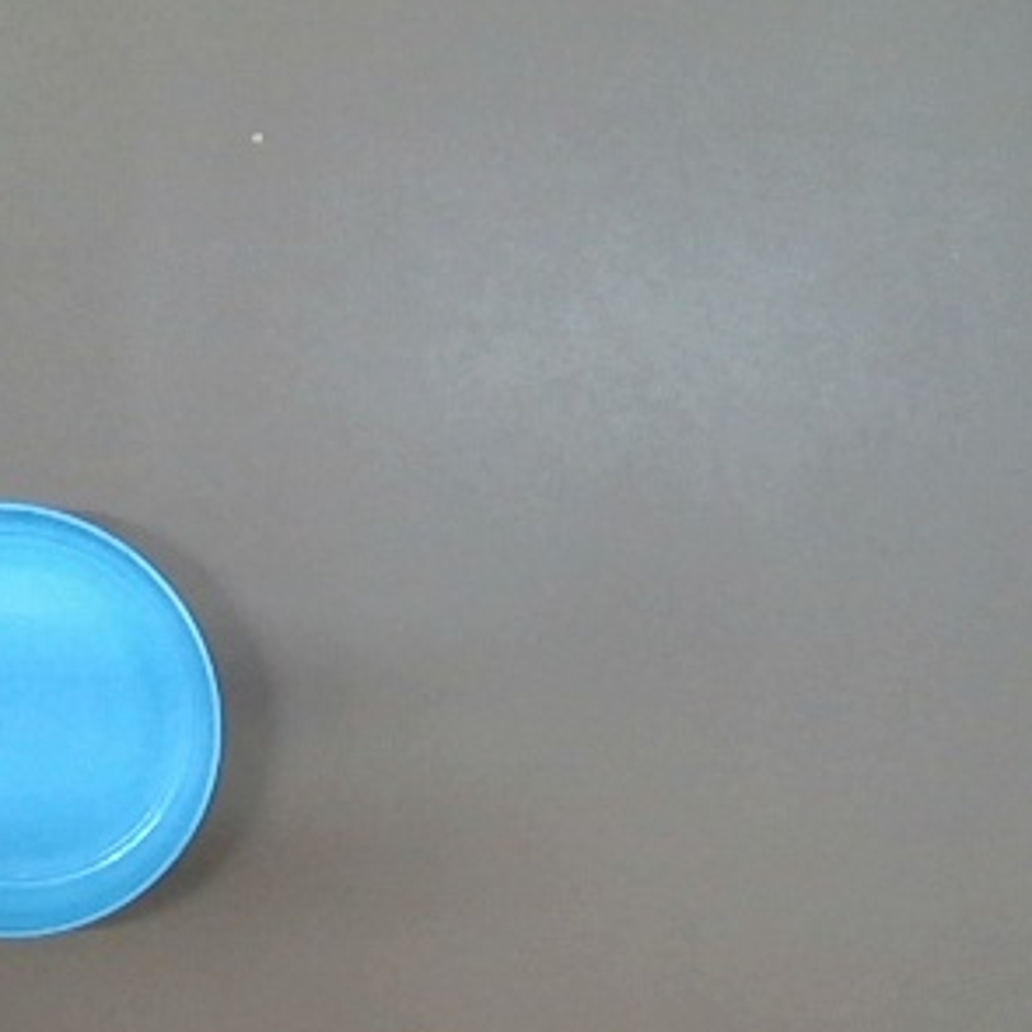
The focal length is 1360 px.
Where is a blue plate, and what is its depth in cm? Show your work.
Location: (1, 708)
Edges: (0, 505), (0, 935)
Size in pixels = 935 - 505 = 430 px
Actual size ≈ 19.6 cm
Distance = focal length × actual size / size in pixels = 1360 × 19.6 / 430 = 62.0 cm
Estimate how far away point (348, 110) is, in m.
0.593
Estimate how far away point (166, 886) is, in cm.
63.7
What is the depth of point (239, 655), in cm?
62.3
